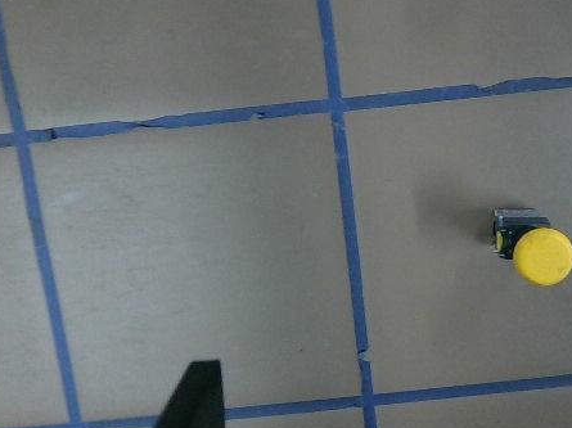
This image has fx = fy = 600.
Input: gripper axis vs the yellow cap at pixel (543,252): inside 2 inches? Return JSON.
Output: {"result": false}
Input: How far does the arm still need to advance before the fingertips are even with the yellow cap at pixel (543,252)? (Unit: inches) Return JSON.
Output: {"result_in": 9}
